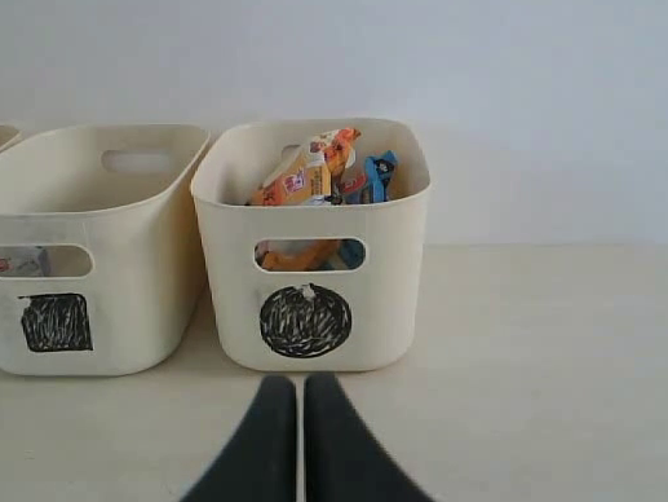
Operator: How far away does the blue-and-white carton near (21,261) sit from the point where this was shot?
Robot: About 46.4 centimetres.
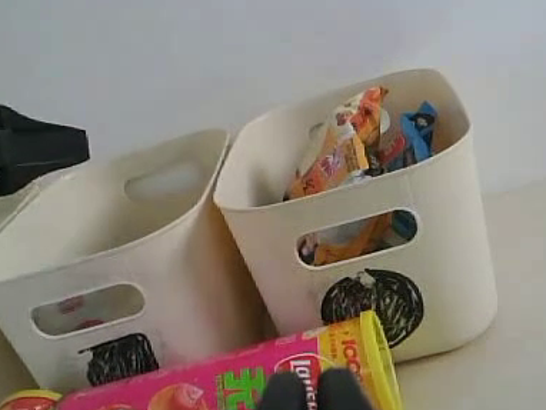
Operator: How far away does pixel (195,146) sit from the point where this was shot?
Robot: About 66.3 centimetres.
